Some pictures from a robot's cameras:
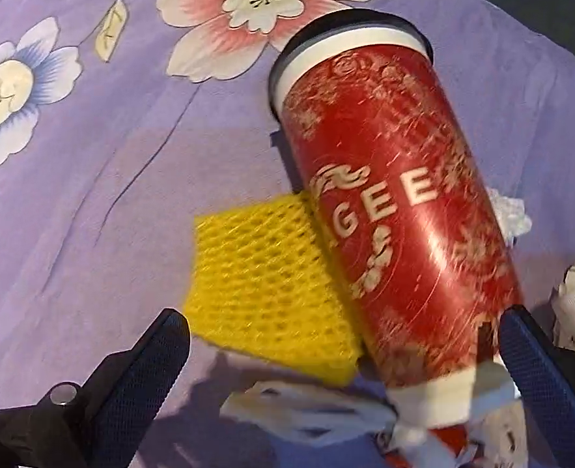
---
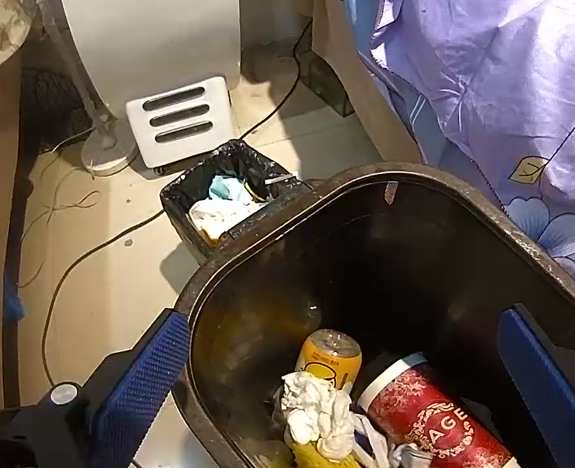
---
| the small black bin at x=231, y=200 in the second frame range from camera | 0.68 m |
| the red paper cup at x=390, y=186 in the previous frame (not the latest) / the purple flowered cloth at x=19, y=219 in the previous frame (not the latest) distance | 0.22 m |
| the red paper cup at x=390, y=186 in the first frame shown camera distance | 0.13 m |
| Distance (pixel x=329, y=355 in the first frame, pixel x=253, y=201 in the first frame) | 0.09 m |
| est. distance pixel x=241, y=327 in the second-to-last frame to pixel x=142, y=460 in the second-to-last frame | 0.09 m |
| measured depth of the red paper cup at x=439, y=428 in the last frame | 0.30 m |
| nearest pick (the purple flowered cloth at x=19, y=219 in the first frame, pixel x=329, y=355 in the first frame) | pixel x=329, y=355 in the first frame |
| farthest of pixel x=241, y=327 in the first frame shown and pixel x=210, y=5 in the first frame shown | pixel x=210, y=5 in the first frame shown |
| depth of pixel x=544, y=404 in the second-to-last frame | 0.08 m |
